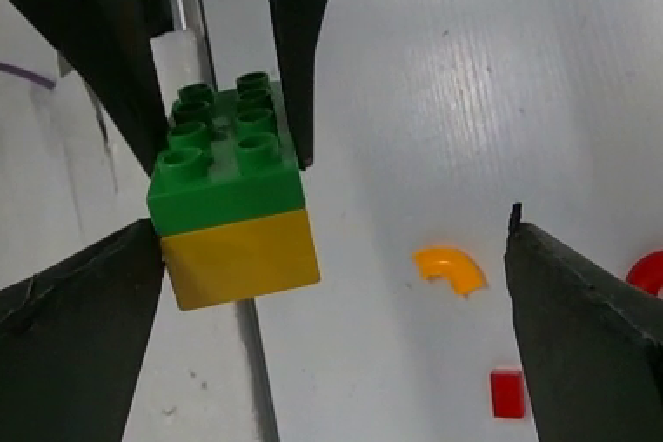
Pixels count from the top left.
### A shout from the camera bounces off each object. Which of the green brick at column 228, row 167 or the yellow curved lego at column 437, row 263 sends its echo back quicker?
The green brick.

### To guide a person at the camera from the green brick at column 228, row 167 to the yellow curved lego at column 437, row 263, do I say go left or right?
Right.

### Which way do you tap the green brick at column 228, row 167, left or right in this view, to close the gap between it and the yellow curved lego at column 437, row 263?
Right.

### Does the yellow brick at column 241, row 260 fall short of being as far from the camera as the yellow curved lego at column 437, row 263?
Yes.

